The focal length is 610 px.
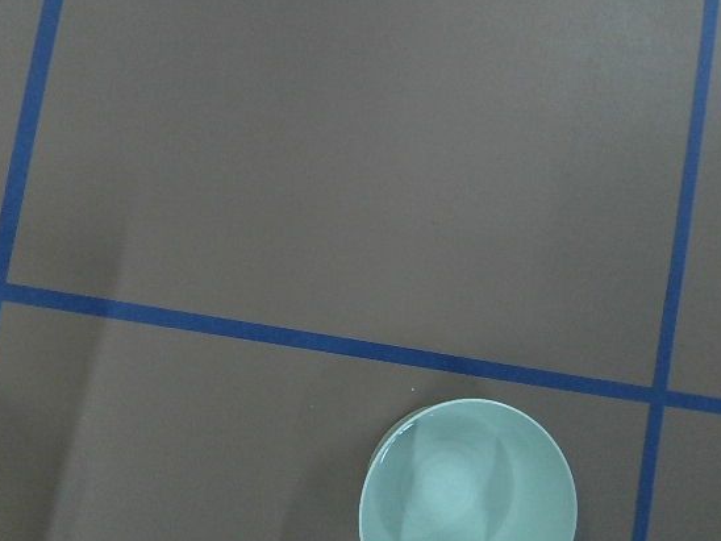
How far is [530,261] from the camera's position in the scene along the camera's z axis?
0.380 metres

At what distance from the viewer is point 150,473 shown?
13.41 inches

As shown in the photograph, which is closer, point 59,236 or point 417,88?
point 59,236

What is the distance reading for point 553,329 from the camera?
1.251ft

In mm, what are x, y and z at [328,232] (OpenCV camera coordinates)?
(-19, -22, 359)

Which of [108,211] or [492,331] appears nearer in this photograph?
[108,211]

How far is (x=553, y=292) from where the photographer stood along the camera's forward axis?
382mm

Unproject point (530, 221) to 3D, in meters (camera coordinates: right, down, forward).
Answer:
(0.105, -0.030, 0.380)

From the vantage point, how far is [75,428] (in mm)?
334

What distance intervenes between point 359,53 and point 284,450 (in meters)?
0.237

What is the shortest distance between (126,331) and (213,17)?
0.185 metres

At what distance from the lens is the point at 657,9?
15.61 inches

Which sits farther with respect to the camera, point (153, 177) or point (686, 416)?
point (686, 416)

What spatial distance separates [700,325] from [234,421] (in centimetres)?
29.9

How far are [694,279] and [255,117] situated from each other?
0.966 feet

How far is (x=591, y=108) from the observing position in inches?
15.26

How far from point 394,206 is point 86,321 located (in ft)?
0.612

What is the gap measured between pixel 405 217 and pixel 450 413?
0.119m

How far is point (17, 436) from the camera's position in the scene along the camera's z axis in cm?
32.9

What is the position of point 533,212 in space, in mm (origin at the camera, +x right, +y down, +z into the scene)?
(107, -36, 380)

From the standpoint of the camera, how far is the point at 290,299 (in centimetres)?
35.5
